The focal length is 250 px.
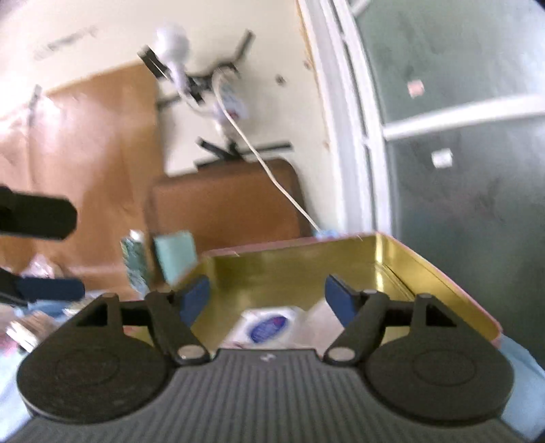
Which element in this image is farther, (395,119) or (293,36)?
(293,36)

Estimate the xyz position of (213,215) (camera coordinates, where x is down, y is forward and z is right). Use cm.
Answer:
(-0.6, 54.3, -11.2)

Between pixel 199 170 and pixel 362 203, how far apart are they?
389mm

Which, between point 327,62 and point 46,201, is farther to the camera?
point 327,62

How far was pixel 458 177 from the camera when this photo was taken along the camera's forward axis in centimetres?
26.5

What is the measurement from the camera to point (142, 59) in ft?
1.614

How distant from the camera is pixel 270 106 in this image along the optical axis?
1.877 feet

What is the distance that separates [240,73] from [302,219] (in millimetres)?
386

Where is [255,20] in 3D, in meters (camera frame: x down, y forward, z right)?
(-0.536, 0.536, -0.026)

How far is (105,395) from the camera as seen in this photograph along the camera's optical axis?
0.115 feet

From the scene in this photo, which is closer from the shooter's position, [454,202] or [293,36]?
[454,202]

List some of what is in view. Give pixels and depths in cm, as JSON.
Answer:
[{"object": "packet", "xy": [269, 325], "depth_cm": 23.2}]

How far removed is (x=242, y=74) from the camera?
550 mm

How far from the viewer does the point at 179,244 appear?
47.7cm

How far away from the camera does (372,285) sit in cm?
35.5

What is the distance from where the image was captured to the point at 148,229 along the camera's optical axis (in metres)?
0.532

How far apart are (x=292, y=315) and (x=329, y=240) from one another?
0.178 m

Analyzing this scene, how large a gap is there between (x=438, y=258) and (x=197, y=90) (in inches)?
23.56
